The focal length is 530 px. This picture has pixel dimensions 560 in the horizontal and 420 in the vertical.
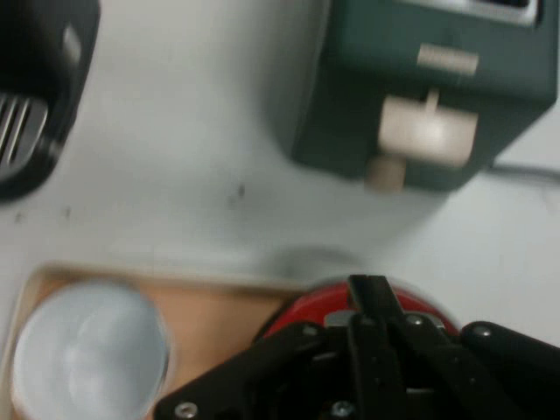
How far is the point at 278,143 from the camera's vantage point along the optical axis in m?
0.43

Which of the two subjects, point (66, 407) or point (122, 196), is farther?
point (122, 196)

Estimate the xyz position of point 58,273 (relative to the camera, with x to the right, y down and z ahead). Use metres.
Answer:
(-0.161, 0.047, 0.387)

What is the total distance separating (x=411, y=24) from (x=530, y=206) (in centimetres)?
22.2

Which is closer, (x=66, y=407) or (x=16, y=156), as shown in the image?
(x=66, y=407)

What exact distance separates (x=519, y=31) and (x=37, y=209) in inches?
13.60

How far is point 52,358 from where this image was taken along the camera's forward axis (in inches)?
13.56

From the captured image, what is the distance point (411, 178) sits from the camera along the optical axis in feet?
1.33

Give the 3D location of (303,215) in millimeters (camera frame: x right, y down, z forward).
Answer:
(18, 5, 416)

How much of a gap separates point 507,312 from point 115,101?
0.35m

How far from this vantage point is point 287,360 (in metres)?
0.12

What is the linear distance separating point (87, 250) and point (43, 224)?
0.128 feet

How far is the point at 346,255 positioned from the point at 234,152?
0.12 meters

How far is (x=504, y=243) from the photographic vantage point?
42.0 cm

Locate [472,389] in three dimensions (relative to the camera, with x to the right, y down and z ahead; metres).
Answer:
(0.037, 0.035, 0.102)

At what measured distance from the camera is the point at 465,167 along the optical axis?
0.37 meters

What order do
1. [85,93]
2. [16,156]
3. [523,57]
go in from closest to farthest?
[523,57]
[16,156]
[85,93]

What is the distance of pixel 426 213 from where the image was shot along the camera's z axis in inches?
16.64

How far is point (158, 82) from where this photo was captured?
1.439 feet

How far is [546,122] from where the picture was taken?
0.45 meters

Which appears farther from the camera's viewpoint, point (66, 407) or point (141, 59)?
point (141, 59)

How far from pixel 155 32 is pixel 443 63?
26.7 cm

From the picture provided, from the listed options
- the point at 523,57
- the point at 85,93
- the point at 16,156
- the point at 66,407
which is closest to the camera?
the point at 523,57
